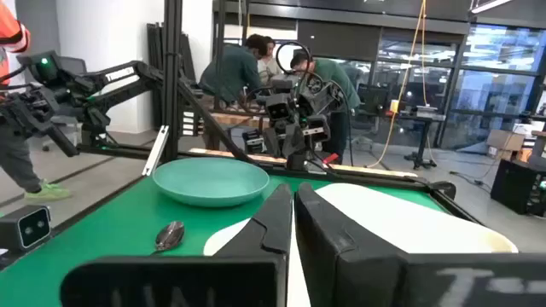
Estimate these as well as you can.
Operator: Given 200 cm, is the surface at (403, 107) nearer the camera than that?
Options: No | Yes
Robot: No
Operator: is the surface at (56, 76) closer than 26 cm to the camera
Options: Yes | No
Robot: No
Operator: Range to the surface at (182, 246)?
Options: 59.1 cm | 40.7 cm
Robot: 40.7 cm
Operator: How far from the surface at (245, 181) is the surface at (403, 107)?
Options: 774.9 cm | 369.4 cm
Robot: 369.4 cm
